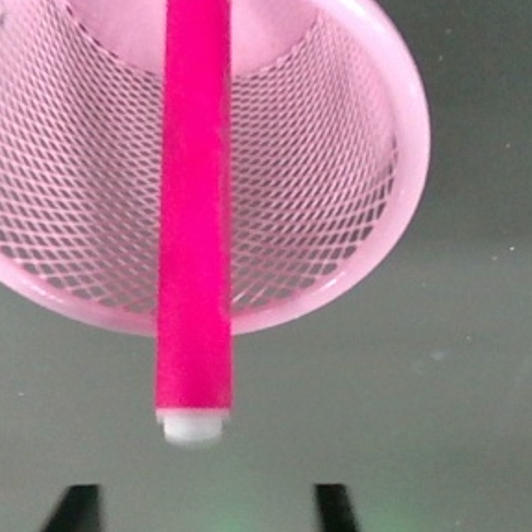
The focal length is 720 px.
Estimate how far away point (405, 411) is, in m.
0.361
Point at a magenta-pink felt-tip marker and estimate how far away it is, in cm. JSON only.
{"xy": [194, 220], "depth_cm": 13.5}
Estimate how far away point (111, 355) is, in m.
0.325
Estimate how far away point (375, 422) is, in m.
0.369
